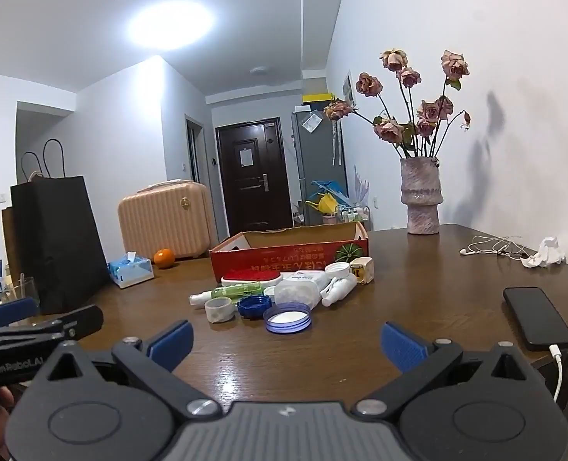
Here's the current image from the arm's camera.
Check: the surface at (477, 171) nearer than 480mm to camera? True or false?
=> false
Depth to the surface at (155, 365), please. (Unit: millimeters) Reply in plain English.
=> Looking through the camera, the surface at (155, 365) is about 73mm away.
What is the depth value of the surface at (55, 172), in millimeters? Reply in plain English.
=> The camera is separated from the surface at (55, 172) by 2964mm.
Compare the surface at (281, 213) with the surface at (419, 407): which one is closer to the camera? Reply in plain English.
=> When the surface at (281, 213) and the surface at (419, 407) are compared by distance to the camera, the closer is the surface at (419, 407).
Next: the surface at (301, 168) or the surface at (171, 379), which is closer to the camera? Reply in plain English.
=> In the depth comparison of the surface at (301, 168) and the surface at (171, 379), the closer one is the surface at (171, 379).
